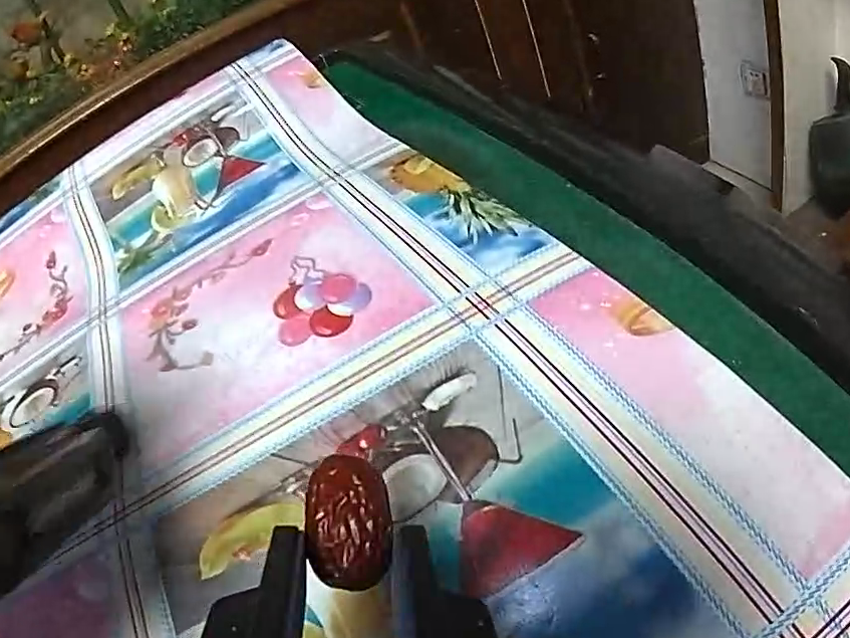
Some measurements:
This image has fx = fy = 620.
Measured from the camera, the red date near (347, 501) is twelve centimetres away.
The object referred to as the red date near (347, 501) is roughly three centimetres long.
